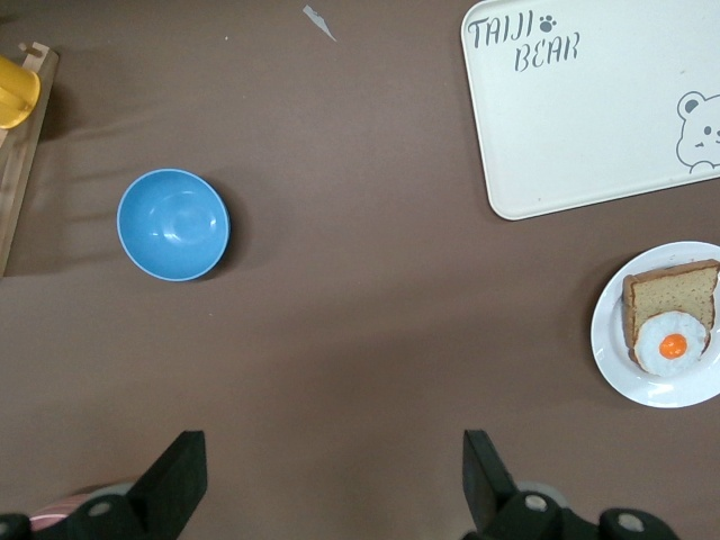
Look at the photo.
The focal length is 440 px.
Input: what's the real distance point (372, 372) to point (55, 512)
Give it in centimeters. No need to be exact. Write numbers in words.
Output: Forty-five centimetres.
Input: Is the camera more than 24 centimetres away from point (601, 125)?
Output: Yes.
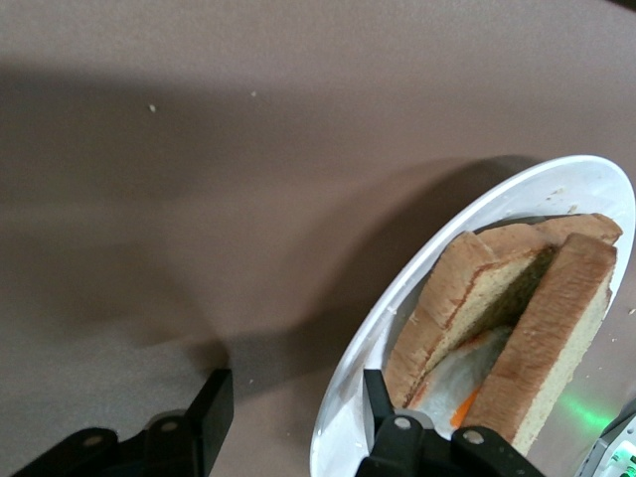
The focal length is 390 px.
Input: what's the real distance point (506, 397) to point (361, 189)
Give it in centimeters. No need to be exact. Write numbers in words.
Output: Ten centimetres.
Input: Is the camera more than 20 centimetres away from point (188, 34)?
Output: No.
